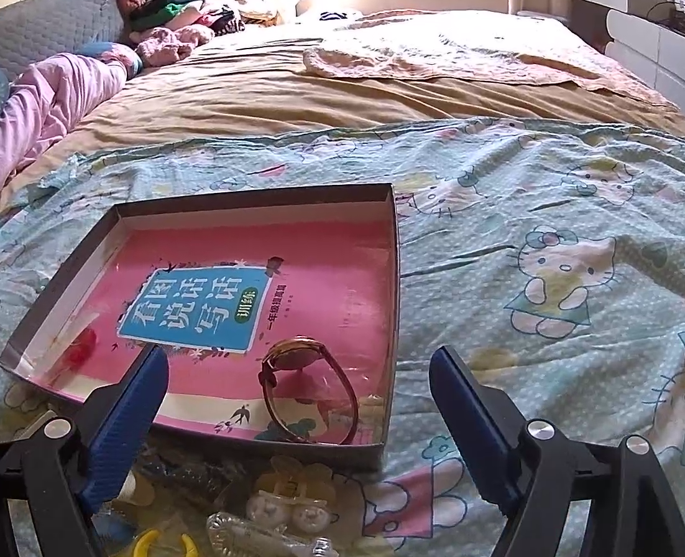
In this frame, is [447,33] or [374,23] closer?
[447,33]

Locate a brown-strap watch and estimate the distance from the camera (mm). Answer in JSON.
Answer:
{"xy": [309, 383], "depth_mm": 237}

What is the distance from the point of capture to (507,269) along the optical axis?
0.278 meters

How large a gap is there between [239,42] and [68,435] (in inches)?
63.68

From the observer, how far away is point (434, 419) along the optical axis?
21.2 centimetres

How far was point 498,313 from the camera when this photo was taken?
25.2cm

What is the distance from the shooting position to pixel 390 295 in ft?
0.897

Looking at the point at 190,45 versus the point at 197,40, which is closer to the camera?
the point at 190,45

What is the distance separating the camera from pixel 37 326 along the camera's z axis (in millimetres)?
262

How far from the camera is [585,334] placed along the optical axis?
0.739ft

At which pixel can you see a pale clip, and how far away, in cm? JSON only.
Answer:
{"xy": [290, 501], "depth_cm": 16.7}

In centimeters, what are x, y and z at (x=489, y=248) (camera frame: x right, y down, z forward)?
(12.1, -2.3, 29.7)

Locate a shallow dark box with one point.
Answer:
(393, 290)

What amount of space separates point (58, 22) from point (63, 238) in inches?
67.10

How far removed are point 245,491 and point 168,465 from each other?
0.147 feet

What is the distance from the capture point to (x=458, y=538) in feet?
0.512

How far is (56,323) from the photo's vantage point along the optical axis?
0.283 m

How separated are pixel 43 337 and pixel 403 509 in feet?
1.062

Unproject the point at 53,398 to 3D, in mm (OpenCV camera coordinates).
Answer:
(-201, 91, 204)

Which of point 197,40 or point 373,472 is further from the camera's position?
point 197,40
